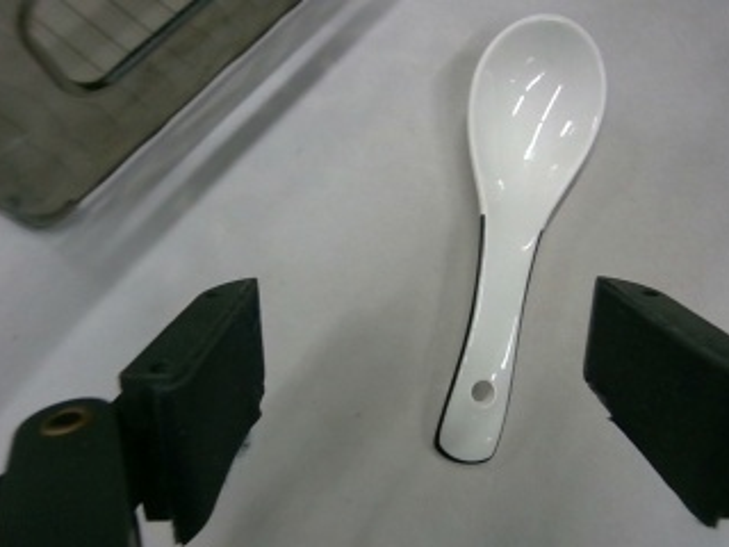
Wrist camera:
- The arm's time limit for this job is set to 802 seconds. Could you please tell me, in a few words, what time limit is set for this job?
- 802 seconds
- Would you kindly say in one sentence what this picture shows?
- The picture shows a white spoon lying on a pale surface between two dark gripper fingers, with part of a greyish wire-rimmed object in the upper left corner.
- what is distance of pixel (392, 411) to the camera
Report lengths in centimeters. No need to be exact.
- 14 cm
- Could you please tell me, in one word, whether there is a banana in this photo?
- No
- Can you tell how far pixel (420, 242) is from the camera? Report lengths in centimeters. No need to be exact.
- 15 cm
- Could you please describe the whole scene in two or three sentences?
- A glossy white spoon with dark edging along its handle and a small hole near the handle's end lies on a pale surface. Dark gripper fingers reach in from the lower left and the right. Part of a greyish object with a wire-like rim and lines across it is visible in the upper left corner.
